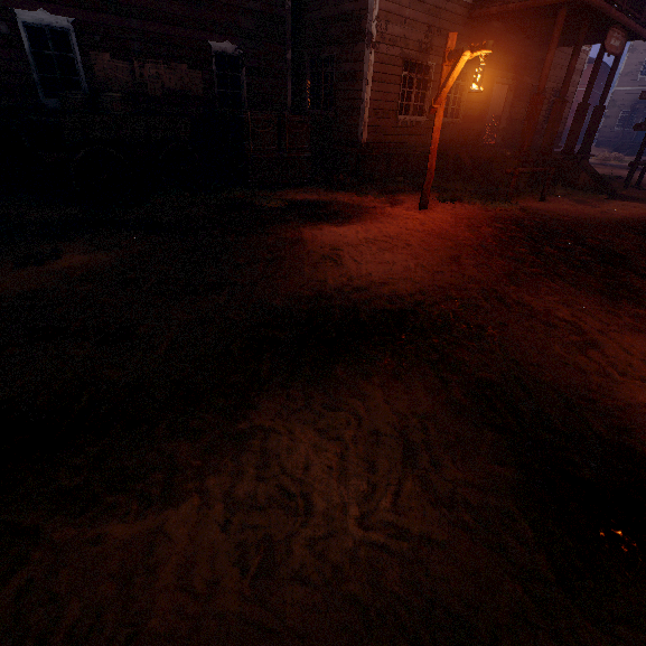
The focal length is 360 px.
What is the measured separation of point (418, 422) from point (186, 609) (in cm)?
170

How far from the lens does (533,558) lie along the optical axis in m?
1.83

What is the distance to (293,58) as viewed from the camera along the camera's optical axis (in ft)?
37.1

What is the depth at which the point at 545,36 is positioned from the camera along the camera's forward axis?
12021mm

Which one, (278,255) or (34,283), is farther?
(278,255)

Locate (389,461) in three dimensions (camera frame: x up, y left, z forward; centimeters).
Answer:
(-88, -42, 229)

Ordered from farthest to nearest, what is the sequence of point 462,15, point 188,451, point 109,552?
point 462,15
point 188,451
point 109,552

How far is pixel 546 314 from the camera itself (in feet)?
13.5

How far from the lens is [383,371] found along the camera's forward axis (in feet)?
10.2

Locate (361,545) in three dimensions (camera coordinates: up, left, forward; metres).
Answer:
(-1.14, -0.20, 1.86)

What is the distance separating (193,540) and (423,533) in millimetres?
1201

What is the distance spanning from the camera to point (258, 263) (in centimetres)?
509

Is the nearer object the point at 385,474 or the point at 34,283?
the point at 385,474

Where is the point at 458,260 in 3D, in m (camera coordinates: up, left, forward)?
(1.00, -2.16, 5.58)

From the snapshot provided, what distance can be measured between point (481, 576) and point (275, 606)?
1.00 m

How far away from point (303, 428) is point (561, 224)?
8.23 metres

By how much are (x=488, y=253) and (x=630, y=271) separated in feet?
7.03

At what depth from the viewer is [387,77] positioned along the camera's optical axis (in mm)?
9688

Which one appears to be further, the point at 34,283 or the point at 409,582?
the point at 34,283

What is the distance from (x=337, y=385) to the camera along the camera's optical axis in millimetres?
2919

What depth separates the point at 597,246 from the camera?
6.50 m

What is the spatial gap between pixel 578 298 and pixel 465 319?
6.08 feet

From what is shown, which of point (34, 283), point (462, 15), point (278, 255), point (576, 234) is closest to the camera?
point (34, 283)
